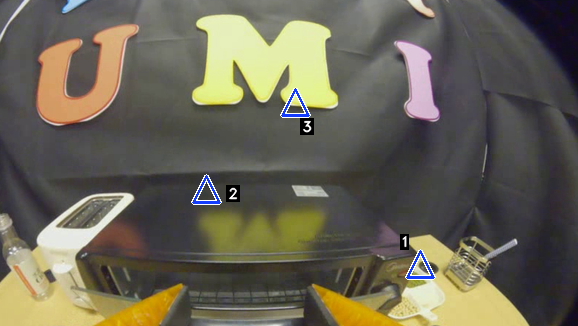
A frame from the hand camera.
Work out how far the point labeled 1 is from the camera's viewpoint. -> It's about 0.442 metres away.
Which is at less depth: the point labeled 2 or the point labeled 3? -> The point labeled 2 sits closer.
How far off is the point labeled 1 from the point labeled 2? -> ~0.498 metres
